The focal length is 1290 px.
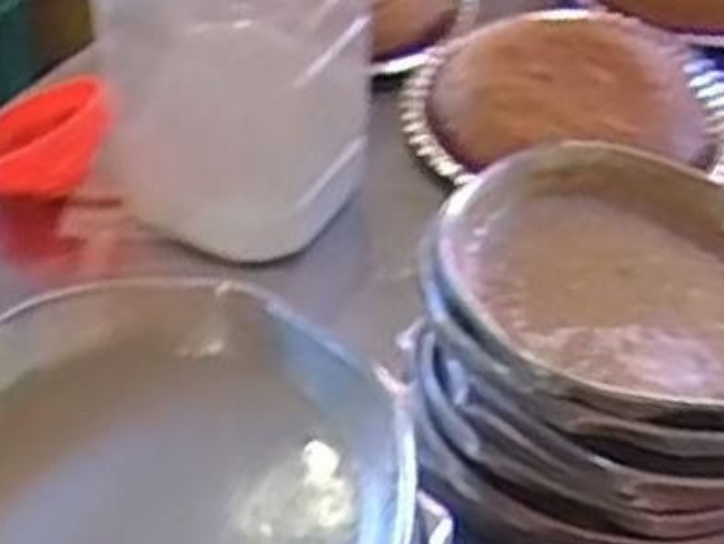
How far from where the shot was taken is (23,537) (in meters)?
0.461

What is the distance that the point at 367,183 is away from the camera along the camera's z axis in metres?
0.811

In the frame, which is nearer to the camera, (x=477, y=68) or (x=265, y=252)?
(x=265, y=252)

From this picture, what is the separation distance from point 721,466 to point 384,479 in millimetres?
186

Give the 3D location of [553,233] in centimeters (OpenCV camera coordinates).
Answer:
(9.7, -2.0, 65.0)

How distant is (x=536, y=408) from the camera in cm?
55.2

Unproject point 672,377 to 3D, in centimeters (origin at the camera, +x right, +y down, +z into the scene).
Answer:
(14.3, 4.8, 58.3)

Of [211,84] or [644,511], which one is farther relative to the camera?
[211,84]

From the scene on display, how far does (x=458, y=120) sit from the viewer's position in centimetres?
84.4

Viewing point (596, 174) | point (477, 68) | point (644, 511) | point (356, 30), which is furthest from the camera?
point (477, 68)

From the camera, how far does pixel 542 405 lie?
1.802ft

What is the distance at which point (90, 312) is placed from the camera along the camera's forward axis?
0.498 metres

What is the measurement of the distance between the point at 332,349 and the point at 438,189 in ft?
1.151

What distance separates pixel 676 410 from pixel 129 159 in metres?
0.370

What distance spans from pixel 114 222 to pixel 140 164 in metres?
0.048

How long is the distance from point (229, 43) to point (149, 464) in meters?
0.291

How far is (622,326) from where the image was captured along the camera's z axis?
603mm

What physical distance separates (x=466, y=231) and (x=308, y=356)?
0.156 m

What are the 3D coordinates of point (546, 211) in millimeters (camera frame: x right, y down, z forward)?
(94, -31, 657)

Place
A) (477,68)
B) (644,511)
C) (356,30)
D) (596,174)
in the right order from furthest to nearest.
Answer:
(477,68) > (356,30) > (596,174) > (644,511)

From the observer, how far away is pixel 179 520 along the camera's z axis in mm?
464

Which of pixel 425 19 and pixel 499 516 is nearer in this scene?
pixel 499 516

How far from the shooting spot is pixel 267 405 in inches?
19.21
